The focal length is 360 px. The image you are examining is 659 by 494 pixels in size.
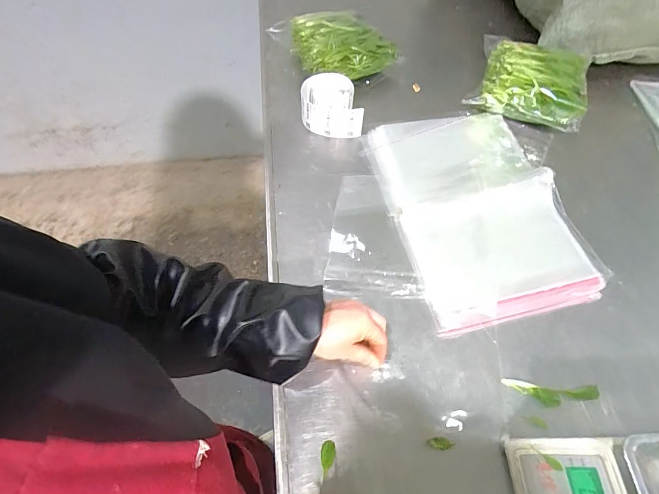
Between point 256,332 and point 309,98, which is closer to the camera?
point 256,332

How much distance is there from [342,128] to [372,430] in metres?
0.481

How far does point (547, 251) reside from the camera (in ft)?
1.768

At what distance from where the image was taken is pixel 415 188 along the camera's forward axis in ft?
1.899

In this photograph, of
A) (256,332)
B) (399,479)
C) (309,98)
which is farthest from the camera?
(309,98)

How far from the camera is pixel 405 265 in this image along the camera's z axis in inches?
20.17

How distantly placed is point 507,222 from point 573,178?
0.201 meters

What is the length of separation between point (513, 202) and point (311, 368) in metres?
0.398

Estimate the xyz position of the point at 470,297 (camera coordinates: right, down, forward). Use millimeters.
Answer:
(196, 70, 500)

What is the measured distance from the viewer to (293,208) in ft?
1.913

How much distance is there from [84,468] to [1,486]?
0.096ft

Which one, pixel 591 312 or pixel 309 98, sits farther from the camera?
pixel 309 98

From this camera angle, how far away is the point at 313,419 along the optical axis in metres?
0.431

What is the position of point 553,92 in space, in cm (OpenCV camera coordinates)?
(38.5, -26.7, 61.8)

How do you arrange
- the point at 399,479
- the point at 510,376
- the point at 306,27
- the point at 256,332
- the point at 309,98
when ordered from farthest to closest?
the point at 306,27, the point at 309,98, the point at 510,376, the point at 399,479, the point at 256,332

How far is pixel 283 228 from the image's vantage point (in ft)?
1.858

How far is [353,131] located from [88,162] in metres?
1.328

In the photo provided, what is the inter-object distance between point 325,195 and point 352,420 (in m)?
0.344

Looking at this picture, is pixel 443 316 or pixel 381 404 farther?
pixel 443 316

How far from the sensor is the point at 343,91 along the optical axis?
0.620 meters

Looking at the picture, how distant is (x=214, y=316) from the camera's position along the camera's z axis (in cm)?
35.1

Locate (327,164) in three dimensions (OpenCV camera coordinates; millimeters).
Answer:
(-4, -146, 635)

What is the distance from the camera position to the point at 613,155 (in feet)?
2.155
